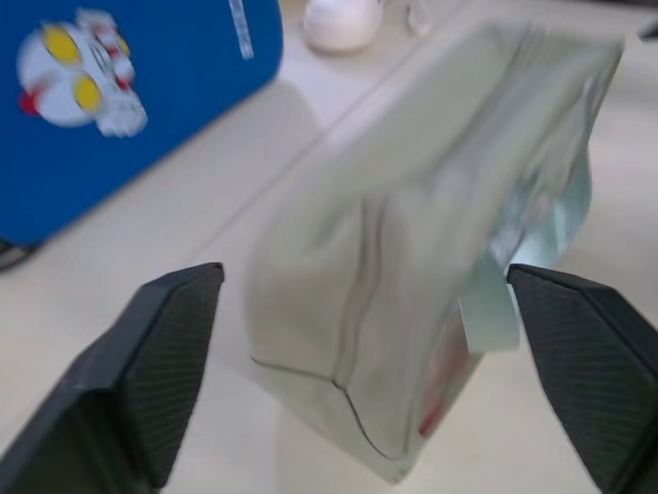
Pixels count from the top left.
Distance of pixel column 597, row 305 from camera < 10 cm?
Yes.
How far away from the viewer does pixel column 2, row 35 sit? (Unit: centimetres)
Looks like 25.1 cm.
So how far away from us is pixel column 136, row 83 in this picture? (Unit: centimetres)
Roughly 33.4 cm from the viewpoint.
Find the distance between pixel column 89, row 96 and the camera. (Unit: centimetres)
Depth: 30.8 cm.
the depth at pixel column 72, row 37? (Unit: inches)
Somewhere near 11.1 in.
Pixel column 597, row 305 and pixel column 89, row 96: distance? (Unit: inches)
Around 14.0 in, point to point.
